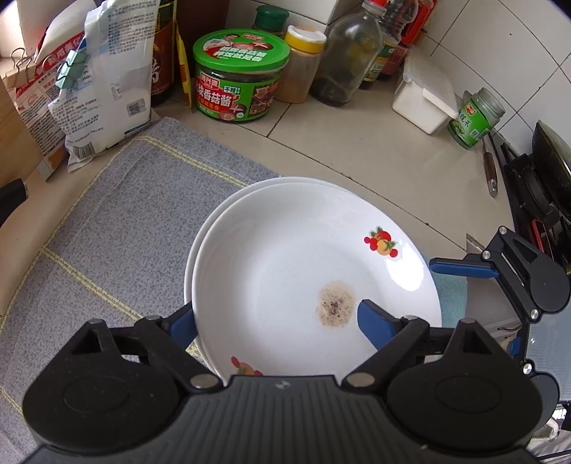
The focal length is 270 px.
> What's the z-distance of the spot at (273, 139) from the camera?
28.2 centimetres.
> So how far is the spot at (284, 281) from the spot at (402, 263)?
9.3 centimetres.
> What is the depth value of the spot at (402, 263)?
19.0 centimetres.
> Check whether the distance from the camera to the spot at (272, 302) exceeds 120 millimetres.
Yes.
